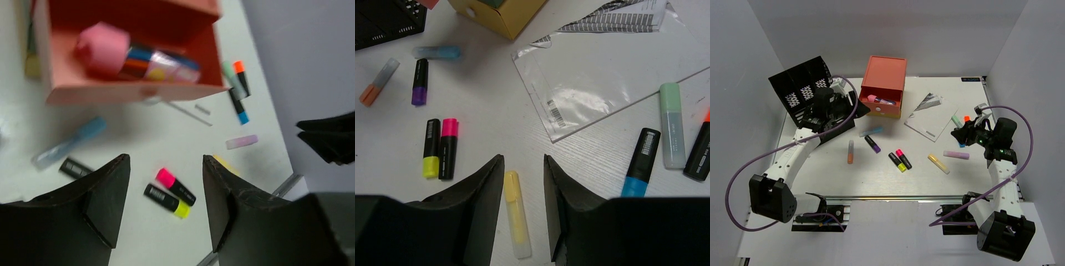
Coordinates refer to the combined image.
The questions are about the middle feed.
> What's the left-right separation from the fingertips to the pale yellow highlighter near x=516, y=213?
left 0.7 in
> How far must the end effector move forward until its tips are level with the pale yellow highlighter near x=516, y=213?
~1.0 in
